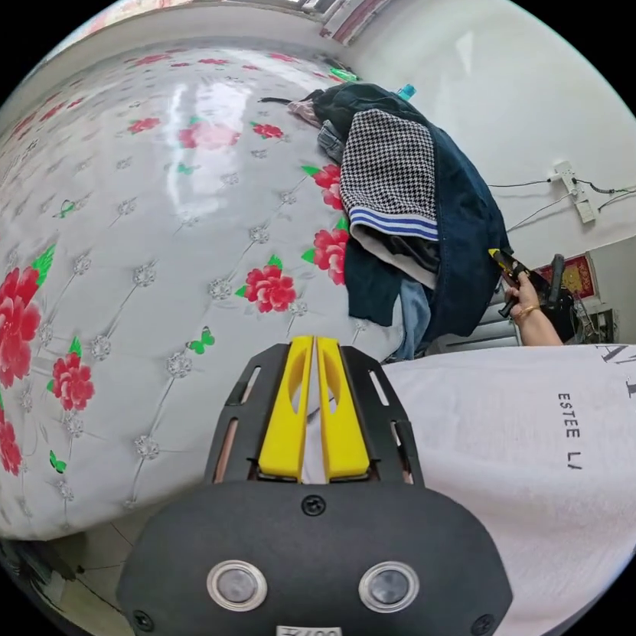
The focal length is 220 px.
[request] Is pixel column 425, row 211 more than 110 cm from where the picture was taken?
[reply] No
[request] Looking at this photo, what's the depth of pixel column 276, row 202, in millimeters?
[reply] Roughly 392 mm
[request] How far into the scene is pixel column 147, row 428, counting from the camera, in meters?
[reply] Roughly 0.20 m
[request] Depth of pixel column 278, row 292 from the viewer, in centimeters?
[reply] Roughly 34 cm
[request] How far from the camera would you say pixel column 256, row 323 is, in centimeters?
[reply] Roughly 31 cm
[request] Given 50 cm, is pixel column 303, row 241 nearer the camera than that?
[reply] Yes
